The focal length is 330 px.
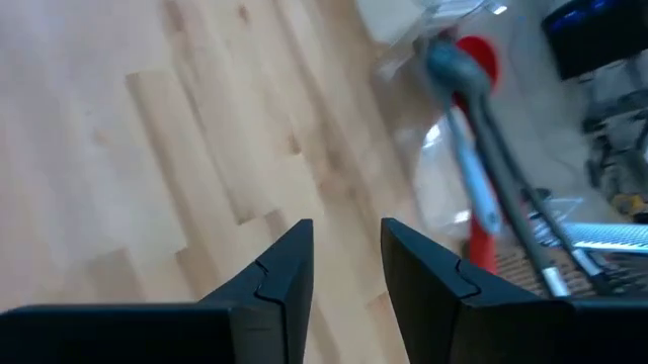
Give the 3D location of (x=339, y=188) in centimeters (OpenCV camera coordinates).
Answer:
(1.9, 1.0, 35.3)

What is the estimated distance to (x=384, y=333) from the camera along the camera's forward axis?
1.137 ft

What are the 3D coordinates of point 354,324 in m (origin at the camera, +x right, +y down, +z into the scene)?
(0.034, 0.148, 0.333)

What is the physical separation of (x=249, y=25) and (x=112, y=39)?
12.6 cm

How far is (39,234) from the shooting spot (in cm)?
23.3

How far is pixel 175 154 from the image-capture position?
284mm

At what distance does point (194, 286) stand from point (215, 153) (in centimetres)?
11.7

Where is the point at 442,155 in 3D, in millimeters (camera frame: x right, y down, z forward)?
(160, -31, 434)

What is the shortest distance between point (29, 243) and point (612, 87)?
3.436 m

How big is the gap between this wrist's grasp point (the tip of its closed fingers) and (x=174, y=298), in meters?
0.217

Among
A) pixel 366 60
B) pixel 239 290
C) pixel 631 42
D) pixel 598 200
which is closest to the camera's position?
pixel 239 290

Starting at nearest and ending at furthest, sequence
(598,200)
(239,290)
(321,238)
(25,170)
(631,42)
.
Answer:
(239,290) < (25,170) < (321,238) < (631,42) < (598,200)

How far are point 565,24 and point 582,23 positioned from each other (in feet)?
0.328

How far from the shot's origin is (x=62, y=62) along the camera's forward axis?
0.844ft

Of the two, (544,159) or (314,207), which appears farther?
(544,159)

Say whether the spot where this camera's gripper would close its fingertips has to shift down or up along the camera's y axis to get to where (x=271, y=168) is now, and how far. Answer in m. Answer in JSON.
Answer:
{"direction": "up", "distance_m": 0.029}

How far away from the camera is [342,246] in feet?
1.123

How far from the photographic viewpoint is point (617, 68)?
244.2 centimetres

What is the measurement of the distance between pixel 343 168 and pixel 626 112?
9.902 ft

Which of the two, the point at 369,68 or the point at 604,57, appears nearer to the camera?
the point at 369,68

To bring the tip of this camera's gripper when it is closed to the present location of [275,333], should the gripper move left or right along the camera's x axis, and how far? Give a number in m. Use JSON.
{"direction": "left", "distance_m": 0.018}

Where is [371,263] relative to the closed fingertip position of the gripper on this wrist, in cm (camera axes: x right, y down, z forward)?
(4.3, 7.3, 24.6)

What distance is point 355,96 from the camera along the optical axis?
385 mm

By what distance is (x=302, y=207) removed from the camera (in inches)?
12.98

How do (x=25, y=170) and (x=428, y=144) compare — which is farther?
(x=428, y=144)

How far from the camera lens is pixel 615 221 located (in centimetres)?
231.7

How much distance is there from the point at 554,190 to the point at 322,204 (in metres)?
2.278
